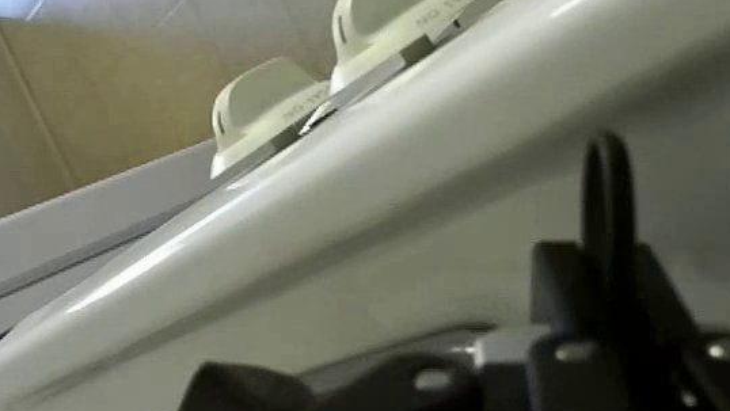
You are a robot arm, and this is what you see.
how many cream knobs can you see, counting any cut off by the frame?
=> Two cream knobs are visible, one of them cut off at the top.
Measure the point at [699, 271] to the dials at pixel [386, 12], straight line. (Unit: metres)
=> Between the point at [699, 271] and the dials at pixel [386, 12], the distance is 0.140 meters.
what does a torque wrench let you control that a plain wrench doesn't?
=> How tightly a fastener is turned
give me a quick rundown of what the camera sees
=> A glossy white curved surface, likely part of an appliance, slants across the frame with cream knobs along its top edge. Tan tiles with pale lines are in the upper left, and black gripper parts show along the bottom and lower right.
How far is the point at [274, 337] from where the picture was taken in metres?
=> The range from the camera to the point at [274, 337] is 0.282 meters.
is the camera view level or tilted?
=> It's tilted, with the white surface's edge running diagonally across the frame.
